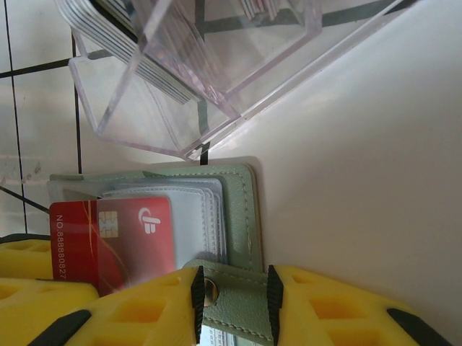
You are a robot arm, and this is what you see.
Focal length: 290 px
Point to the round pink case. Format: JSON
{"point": null}
Estimate the left/right move needed to align the gripper with the half-seated red card at (123, 238). I need it in m. Format: JSON Positive means right.
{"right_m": -0.048}
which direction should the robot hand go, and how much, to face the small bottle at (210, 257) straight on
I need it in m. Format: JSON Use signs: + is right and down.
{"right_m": null, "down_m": null}
